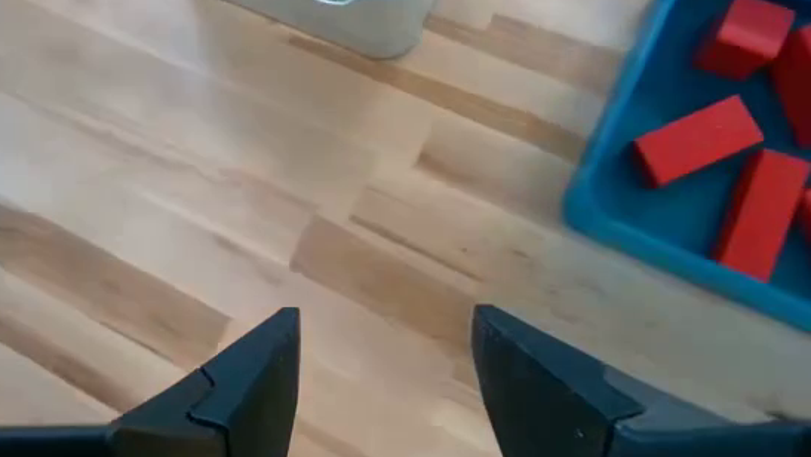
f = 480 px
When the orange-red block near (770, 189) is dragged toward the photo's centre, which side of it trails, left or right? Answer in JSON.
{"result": "right"}
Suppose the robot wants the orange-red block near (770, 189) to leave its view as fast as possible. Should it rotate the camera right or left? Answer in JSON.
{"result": "left"}
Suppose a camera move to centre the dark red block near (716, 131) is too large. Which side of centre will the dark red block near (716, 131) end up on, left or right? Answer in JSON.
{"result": "left"}
